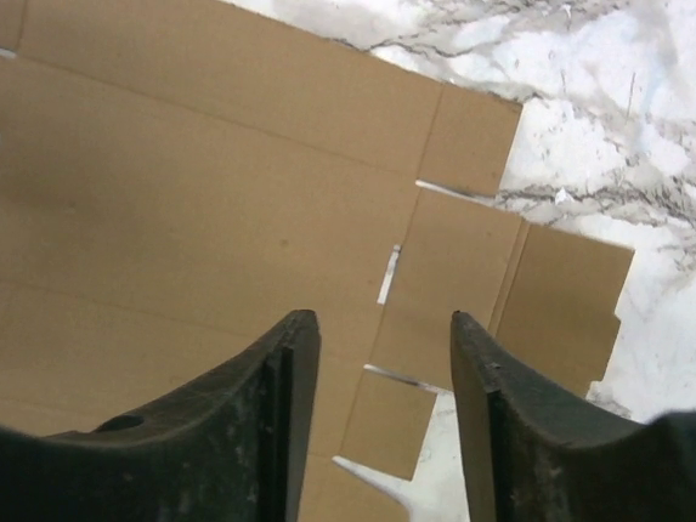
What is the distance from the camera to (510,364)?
0.322 feet

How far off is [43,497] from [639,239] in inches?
11.28

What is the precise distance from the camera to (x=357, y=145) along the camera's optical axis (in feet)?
0.80

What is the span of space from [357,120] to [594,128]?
12.1 centimetres

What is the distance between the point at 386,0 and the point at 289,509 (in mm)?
213

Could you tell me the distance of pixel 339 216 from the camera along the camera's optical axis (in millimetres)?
248

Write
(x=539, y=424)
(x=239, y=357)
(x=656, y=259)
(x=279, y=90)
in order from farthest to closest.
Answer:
(x=656, y=259) → (x=279, y=90) → (x=239, y=357) → (x=539, y=424)

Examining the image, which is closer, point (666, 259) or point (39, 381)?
point (39, 381)

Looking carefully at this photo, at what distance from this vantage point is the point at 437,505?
27.4 cm

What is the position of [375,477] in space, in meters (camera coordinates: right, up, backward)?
(0.015, -0.110, -0.268)

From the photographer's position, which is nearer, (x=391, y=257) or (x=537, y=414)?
(x=537, y=414)

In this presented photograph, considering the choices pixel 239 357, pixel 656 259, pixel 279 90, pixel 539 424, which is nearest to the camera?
pixel 539 424

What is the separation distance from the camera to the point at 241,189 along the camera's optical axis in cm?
24.2

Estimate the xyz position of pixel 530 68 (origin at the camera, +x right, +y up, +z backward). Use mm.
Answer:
(89, 94, -247)

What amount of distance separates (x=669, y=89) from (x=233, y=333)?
0.826ft

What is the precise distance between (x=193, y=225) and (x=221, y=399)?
167 millimetres

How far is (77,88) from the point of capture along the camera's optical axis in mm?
229

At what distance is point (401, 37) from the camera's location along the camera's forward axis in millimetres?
239

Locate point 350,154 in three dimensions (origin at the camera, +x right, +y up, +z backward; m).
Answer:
(0.002, 0.049, -0.244)

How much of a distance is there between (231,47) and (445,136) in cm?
10.3

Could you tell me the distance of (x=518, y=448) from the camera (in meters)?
0.06

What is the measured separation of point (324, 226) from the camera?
0.25 m
